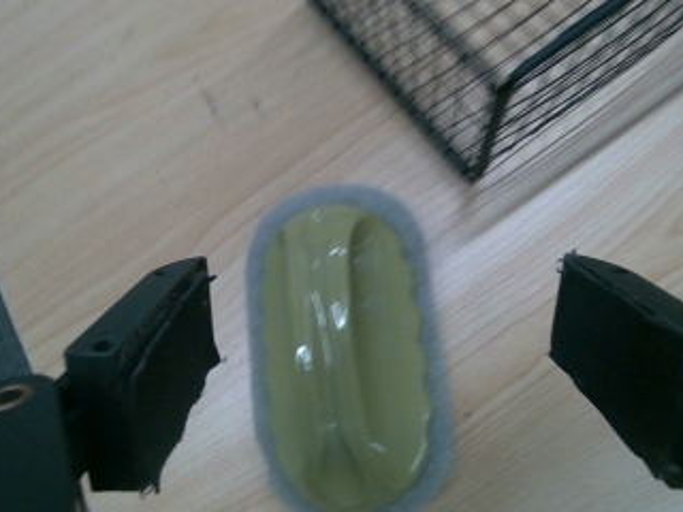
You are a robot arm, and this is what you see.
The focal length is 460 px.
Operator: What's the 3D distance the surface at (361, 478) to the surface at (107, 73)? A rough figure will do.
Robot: About 26 cm.
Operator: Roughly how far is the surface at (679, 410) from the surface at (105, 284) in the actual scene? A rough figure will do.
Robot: Roughly 23 cm.
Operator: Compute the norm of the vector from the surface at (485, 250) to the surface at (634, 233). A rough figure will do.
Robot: Around 6 cm, point to point.
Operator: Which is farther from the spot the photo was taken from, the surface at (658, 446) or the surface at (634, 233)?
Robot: I'd go with the surface at (634, 233).
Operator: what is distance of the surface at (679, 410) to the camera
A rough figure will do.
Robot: Depth: 7 cm.
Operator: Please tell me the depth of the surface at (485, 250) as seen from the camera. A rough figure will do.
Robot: That's 21 cm.
